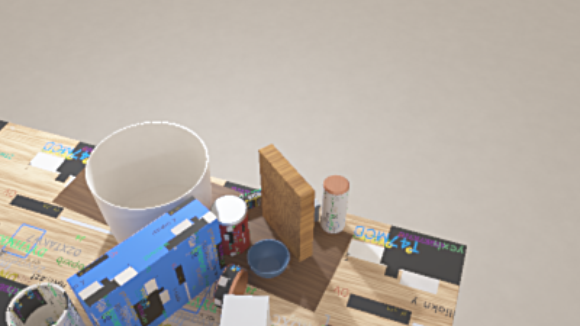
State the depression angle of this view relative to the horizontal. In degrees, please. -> About 46°
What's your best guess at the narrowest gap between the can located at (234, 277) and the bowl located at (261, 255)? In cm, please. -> About 1.3 centimetres
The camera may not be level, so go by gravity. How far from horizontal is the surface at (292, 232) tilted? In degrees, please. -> About 90°
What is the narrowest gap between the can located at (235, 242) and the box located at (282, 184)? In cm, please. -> About 5.1 centimetres
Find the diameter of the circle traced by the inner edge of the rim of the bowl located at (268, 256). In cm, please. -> About 7.9 centimetres
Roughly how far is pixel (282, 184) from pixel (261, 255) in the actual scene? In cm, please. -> About 18.1 centimetres
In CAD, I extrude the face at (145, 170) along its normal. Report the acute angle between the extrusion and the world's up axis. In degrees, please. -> About 86°
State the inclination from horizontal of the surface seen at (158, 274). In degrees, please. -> About 90°
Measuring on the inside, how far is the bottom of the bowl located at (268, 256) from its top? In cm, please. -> About 3.7 centimetres
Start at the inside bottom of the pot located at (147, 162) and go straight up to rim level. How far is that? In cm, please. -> About 18.0 centimetres
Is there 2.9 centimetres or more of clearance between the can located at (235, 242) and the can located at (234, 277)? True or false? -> True
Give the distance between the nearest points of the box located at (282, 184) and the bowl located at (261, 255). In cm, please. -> About 1.8 centimetres
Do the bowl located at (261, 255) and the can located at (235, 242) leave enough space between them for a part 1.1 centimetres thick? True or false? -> True
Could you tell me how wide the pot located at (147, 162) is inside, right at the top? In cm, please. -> About 22.6 centimetres
